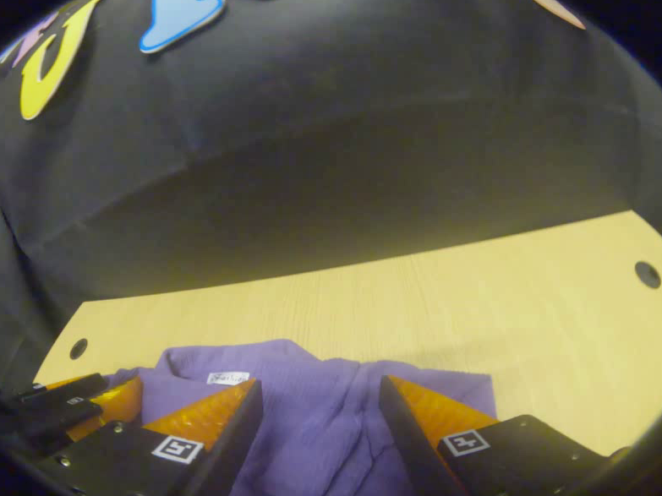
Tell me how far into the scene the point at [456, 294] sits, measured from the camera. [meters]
The camera is 0.248 m from the point at [456, 294].
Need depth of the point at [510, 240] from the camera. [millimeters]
Around 291 mm.
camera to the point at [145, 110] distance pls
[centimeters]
Estimated at 21.8 cm.
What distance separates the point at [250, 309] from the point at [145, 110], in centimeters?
I get 30.7 cm.
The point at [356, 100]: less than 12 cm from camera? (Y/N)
N
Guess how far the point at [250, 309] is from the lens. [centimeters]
31.3 cm.
